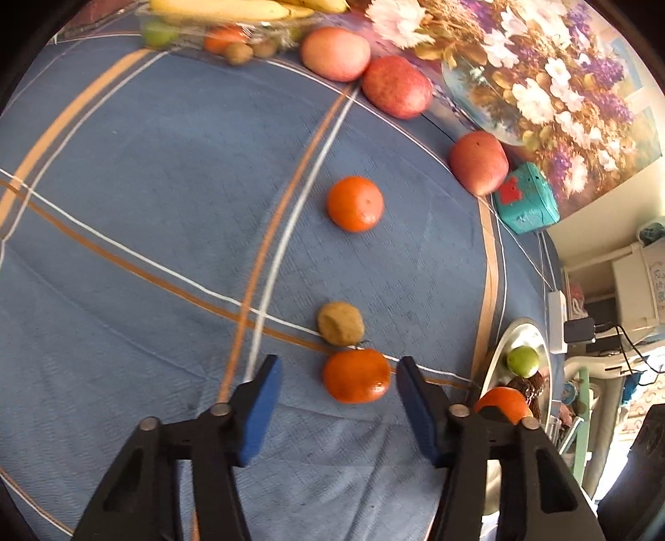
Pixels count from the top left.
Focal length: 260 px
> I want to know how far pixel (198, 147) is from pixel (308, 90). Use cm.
11.9 cm
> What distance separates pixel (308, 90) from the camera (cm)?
17.4 cm
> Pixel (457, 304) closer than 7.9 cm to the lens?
no
